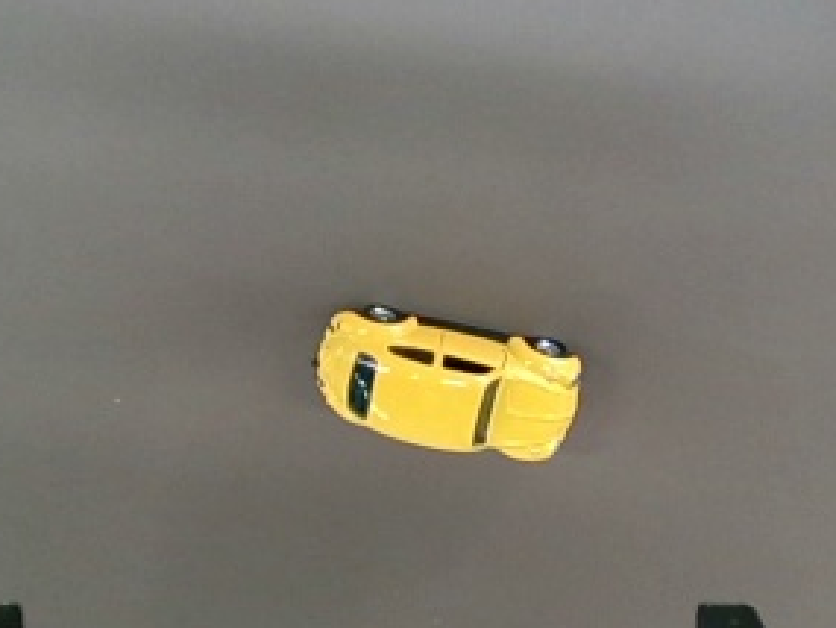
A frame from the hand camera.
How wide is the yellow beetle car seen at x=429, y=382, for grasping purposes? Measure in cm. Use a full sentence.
The width of the yellow beetle car seen at x=429, y=382 is 4.9 centimeters.
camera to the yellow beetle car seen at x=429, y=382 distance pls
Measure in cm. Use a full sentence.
Along the camera's viewing axis, the yellow beetle car seen at x=429, y=382 is 43.3 centimeters out.
